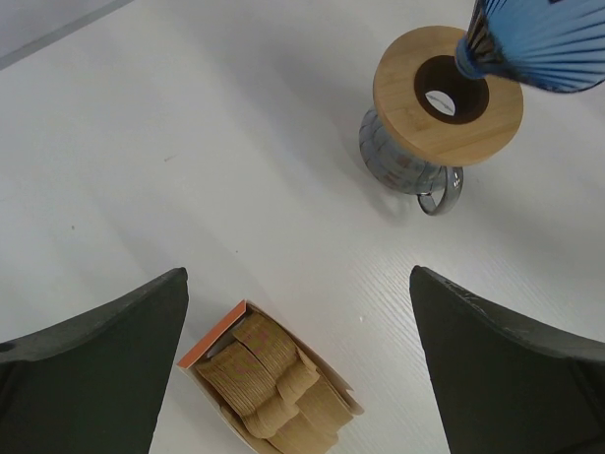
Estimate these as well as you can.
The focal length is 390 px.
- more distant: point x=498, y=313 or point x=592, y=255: Point x=592, y=255
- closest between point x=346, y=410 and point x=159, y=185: Point x=346, y=410
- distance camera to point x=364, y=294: 35.8 cm
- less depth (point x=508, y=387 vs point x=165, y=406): Point x=508, y=387
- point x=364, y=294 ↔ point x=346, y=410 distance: 11.3 cm
